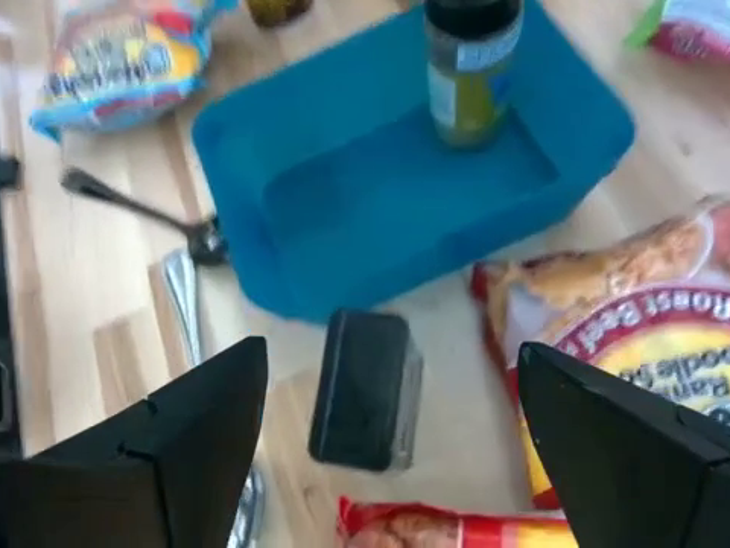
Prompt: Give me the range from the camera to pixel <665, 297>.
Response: around 8.1 in

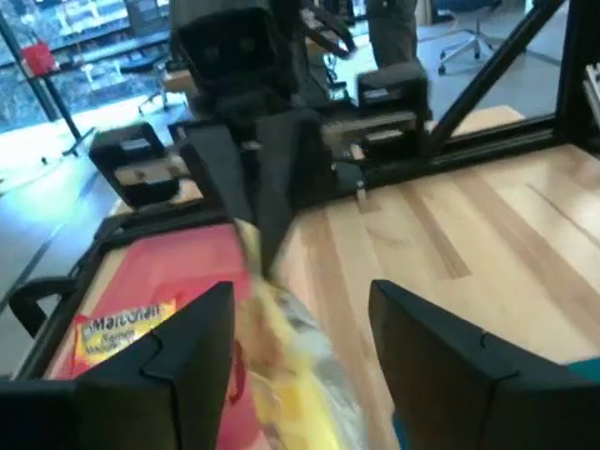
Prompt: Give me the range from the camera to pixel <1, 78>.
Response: around 158.5 in

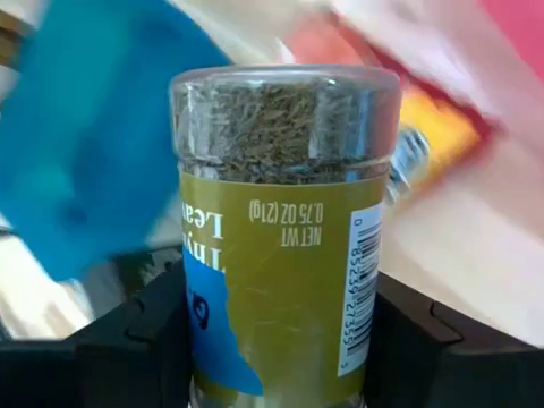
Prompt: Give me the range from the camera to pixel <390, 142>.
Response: around 2.7 in

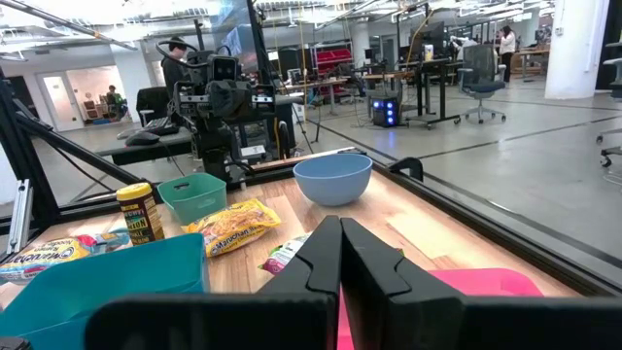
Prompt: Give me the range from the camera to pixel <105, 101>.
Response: around 178.8 in

